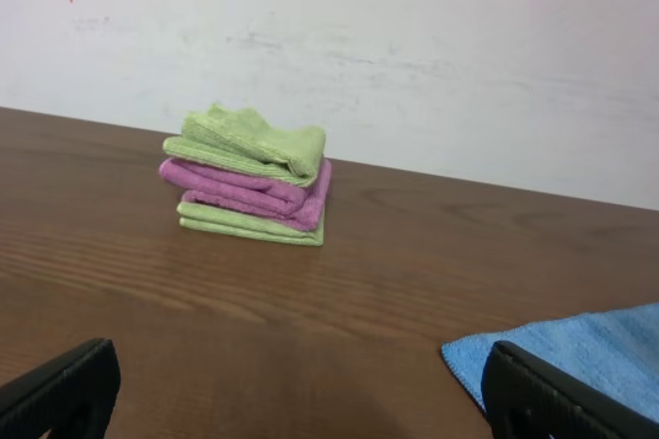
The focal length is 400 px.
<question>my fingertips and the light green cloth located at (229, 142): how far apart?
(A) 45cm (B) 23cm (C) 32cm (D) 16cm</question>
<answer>(C)</answer>
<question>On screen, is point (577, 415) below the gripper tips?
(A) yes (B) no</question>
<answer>(A)</answer>
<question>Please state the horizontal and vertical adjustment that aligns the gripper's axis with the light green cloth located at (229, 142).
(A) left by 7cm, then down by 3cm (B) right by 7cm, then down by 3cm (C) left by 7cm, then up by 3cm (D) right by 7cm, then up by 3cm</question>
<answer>(A)</answer>
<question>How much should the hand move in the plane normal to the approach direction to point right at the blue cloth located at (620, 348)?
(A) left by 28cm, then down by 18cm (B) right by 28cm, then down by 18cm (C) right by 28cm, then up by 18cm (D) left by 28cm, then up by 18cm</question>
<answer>(B)</answer>
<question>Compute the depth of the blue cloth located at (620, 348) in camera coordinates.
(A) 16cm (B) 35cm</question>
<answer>(B)</answer>
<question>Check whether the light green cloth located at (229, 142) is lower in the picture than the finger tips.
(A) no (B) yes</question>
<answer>(A)</answer>
